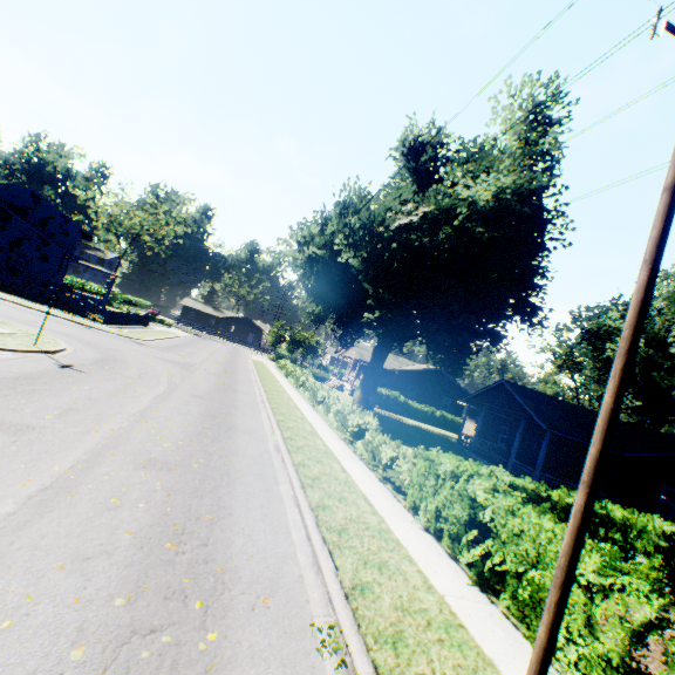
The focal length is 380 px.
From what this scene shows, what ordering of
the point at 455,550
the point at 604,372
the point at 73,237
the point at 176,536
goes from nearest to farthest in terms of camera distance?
the point at 176,536
the point at 455,550
the point at 604,372
the point at 73,237

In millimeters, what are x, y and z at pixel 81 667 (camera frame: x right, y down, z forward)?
(-2216, 2849, 3248)

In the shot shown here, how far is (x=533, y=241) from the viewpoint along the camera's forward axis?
1137 inches

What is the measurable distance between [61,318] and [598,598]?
29.9m

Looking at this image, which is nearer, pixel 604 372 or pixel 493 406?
pixel 493 406

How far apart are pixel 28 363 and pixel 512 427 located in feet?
109

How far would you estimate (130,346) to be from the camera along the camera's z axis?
22.9 metres

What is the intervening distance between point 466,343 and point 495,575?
50.1 feet

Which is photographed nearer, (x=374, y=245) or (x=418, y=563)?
(x=418, y=563)

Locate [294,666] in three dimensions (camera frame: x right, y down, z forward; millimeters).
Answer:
(-464, 3521, 4089)

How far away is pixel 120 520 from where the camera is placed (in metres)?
5.44

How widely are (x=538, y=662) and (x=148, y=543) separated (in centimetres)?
530

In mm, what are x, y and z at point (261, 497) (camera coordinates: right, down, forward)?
(-1615, 3393, 8003)

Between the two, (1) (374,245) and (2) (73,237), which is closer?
(1) (374,245)

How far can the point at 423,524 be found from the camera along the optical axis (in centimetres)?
952

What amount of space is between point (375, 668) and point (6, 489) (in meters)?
5.40

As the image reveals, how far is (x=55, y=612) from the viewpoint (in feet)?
12.0

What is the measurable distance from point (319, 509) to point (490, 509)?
347 cm

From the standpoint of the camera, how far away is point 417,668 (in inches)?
179

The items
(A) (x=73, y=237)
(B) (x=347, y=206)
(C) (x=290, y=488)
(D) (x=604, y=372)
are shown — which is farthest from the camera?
(A) (x=73, y=237)

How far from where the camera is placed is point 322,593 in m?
5.52

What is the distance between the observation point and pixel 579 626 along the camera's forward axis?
5.40 meters

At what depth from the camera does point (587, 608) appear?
5.43 metres
